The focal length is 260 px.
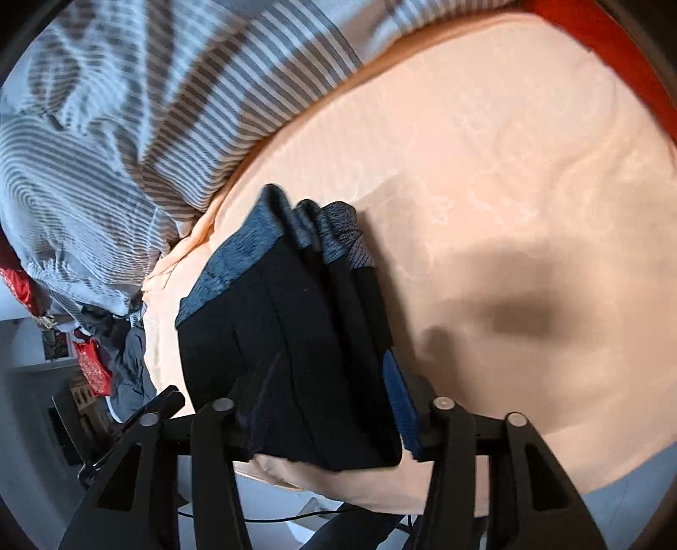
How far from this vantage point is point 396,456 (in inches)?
4.69

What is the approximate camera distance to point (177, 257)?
0.44 metres

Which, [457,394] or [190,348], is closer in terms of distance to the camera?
[457,394]

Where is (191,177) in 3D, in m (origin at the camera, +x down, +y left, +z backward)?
(-0.153, 0.207, -0.306)

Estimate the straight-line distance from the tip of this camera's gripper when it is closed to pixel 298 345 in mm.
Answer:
29

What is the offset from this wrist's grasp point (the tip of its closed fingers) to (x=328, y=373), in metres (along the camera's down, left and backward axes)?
(0.011, 0.006, -0.007)

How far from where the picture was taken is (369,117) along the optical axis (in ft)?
0.68

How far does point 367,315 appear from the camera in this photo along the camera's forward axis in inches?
5.68

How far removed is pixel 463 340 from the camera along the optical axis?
157mm

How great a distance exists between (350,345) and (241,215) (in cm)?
26.4

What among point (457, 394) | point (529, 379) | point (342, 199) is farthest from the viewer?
point (342, 199)

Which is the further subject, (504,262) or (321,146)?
(321,146)

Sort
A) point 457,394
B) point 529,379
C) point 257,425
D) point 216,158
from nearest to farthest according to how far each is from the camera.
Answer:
point 257,425 < point 529,379 < point 457,394 < point 216,158

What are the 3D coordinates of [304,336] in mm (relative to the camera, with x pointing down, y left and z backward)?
(29, 19, -146)

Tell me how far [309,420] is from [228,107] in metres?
0.32

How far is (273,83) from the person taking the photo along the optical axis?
214mm

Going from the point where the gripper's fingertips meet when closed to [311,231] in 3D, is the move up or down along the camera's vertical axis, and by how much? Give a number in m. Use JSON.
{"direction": "up", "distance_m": 0.069}

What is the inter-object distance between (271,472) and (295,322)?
282 millimetres

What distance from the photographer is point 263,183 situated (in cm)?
29.4

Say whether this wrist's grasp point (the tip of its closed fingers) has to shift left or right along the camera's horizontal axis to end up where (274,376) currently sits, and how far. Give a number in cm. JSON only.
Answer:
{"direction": "left", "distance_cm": 2.5}

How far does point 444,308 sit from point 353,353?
73 millimetres

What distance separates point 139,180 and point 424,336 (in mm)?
394

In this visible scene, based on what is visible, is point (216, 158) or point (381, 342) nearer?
point (381, 342)

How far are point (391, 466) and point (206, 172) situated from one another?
37.8 cm

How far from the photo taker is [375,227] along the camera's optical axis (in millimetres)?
200

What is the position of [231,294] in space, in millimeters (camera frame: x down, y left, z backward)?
(7, 81, -189)

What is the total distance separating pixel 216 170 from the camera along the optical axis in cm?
30.2
